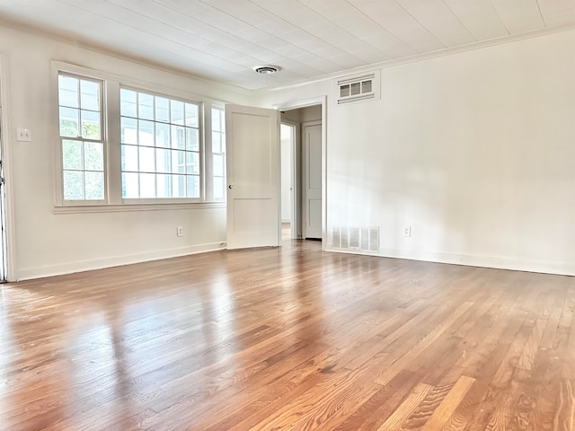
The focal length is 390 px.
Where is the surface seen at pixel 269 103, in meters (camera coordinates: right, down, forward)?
(-0.29, -1.76, 6.11)

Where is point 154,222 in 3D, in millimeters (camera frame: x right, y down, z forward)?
(-1681, 85, 4895)

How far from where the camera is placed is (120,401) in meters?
1.51

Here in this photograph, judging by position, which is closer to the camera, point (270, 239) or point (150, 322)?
point (150, 322)

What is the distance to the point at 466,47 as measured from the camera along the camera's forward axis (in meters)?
4.23

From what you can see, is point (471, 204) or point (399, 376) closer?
point (399, 376)

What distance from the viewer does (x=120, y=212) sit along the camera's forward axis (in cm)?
454

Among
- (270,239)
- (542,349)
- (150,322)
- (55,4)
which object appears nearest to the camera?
(542,349)

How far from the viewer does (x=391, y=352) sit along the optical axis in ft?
6.50

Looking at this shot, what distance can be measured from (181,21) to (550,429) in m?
3.86

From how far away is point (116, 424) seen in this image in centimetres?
136

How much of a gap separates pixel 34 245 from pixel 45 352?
2273mm

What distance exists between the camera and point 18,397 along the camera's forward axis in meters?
1.55

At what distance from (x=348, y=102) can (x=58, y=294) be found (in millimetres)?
4012

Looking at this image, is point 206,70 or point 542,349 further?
point 206,70

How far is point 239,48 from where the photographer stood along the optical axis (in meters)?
4.26

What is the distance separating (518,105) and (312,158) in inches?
145

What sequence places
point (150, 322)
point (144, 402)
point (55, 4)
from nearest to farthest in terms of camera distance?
1. point (144, 402)
2. point (150, 322)
3. point (55, 4)

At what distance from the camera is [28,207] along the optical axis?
3811 mm

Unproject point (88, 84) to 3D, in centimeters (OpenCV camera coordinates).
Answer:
(-220, -144, 429)

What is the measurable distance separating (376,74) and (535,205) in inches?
94.2

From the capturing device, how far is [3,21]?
355cm

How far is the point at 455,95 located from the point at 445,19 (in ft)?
3.36
